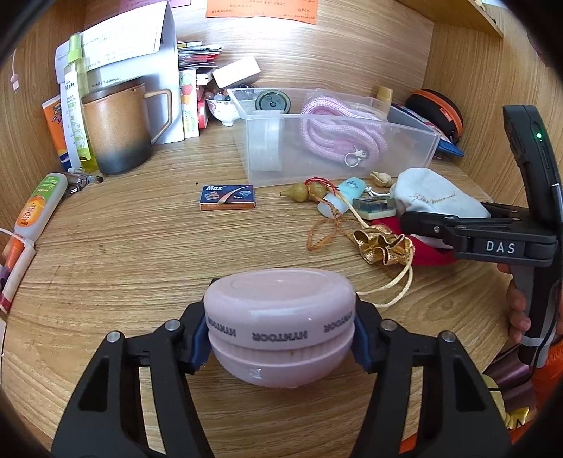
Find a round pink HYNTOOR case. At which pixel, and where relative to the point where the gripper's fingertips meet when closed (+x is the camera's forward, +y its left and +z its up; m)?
(280, 317), offset (-0.074, 0.000, 0.010)

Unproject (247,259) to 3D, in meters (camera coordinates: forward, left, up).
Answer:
(0.145, 0.023, -0.022)

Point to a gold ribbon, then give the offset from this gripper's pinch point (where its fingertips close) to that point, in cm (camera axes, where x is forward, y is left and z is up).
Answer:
(382, 245), offset (0.9, -7.1, 2.2)

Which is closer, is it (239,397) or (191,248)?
(239,397)

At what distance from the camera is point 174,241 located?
149mm

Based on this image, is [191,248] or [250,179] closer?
[191,248]

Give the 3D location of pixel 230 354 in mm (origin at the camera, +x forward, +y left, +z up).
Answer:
(63, 17, -43)

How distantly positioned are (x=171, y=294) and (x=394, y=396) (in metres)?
0.127

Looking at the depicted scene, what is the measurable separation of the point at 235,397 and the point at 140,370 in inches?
2.16

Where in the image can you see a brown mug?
[116, 130]

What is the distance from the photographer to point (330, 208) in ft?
0.581

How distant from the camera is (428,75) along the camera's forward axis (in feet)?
1.142

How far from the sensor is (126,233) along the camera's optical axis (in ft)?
0.487

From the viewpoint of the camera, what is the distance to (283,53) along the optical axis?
31.4cm

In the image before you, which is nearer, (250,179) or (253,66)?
(250,179)

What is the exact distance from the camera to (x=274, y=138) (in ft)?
0.558

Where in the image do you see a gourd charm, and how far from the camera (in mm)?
(303, 192), 188 mm

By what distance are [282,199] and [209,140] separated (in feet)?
0.560

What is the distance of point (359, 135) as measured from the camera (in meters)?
0.188

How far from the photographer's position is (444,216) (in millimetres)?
125
